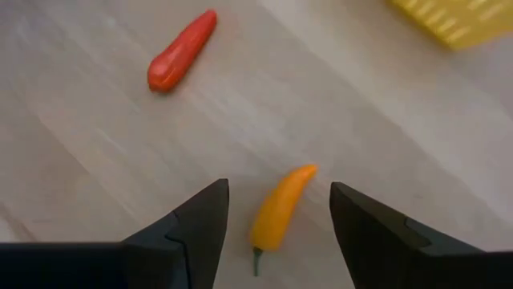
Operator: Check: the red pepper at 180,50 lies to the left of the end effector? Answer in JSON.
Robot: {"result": true}
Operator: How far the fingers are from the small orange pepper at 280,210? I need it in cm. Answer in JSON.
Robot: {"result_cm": 2.6}
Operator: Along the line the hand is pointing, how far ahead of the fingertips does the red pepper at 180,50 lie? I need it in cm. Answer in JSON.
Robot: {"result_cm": 5.5}
